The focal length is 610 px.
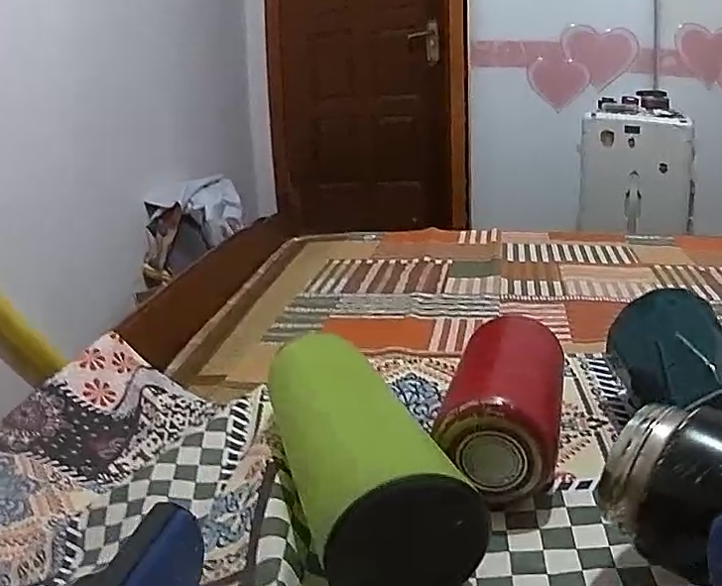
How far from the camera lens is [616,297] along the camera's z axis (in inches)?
39.09

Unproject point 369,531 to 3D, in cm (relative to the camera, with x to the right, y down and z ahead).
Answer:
(0.1, 8.1, 19.8)

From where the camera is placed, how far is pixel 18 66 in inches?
49.46

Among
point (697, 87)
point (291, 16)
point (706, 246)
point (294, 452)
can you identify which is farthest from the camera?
point (291, 16)

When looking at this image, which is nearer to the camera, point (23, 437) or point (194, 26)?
point (23, 437)

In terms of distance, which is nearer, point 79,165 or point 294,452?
point 294,452

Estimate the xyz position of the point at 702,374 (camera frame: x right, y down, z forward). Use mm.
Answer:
(168, 39, 266)

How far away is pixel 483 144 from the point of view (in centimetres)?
217.2

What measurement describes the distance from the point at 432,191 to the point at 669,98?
3.894 feet

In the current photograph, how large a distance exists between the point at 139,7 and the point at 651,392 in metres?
2.021

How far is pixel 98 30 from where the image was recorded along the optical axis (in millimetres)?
1579

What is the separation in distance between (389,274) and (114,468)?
2.530 feet

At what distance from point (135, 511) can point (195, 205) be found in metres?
1.692

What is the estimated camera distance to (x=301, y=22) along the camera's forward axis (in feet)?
8.797

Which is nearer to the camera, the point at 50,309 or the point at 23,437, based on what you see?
the point at 23,437

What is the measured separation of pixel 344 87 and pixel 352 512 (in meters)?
2.752

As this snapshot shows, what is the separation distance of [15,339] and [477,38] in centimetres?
176.4

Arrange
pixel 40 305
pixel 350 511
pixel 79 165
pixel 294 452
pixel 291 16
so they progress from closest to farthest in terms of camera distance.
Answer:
pixel 350 511 → pixel 294 452 → pixel 40 305 → pixel 79 165 → pixel 291 16

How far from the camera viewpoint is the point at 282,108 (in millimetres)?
2843

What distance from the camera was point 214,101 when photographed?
245.5 centimetres

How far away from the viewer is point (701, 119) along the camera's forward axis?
1932 millimetres

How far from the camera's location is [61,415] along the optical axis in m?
0.579

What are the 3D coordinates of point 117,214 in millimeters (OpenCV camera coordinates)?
(-759, -247, 1778)
